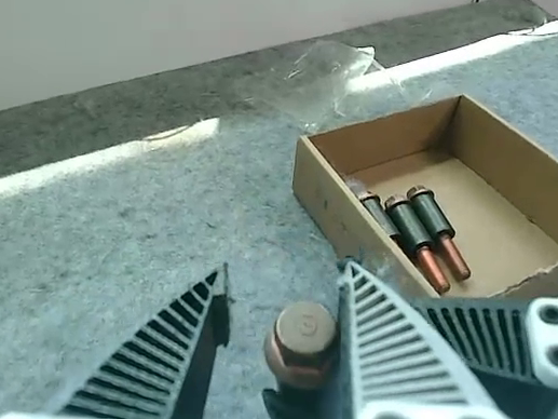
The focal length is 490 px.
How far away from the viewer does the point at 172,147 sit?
40.1 centimetres

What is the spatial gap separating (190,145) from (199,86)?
0.304 feet

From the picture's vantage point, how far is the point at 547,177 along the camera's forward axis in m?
0.341

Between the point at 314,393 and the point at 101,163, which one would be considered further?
the point at 101,163

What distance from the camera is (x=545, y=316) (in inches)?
4.56

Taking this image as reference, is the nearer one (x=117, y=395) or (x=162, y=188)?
(x=117, y=395)

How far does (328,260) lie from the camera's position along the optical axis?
325 millimetres

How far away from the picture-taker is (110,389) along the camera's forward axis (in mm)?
87

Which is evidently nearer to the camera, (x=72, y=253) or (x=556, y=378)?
(x=556, y=378)

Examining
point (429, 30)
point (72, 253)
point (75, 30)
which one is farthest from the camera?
point (429, 30)

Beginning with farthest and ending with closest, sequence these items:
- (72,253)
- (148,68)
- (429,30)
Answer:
(429,30)
(148,68)
(72,253)

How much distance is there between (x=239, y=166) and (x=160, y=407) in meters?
0.312

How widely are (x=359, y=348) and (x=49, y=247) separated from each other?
28.0cm

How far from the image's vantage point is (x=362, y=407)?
0.261ft

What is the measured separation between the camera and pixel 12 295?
0.950ft

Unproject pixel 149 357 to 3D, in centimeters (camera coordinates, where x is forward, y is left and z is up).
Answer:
(9.6, 2.6, -2.9)

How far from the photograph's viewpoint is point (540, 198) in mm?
351

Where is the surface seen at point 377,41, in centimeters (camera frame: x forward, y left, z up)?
(55.8, -11.1, 19.1)

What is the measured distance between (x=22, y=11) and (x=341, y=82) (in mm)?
286

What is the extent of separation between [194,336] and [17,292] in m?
0.236

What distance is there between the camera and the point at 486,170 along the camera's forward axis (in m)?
0.386

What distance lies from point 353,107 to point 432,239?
17.0cm

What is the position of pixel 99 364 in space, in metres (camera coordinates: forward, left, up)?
(0.092, 0.034, -0.030)
